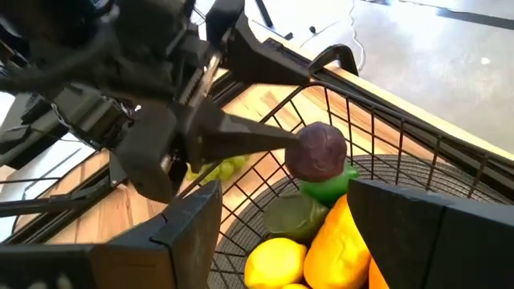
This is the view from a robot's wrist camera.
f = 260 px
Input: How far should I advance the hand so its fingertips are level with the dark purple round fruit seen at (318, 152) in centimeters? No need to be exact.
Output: 14 centimeters in the pointing direction.
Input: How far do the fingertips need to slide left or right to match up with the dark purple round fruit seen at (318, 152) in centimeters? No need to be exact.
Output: Estimate: 4 centimeters to the right.
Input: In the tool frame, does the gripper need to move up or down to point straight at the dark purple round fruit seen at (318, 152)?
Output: Move the gripper down.
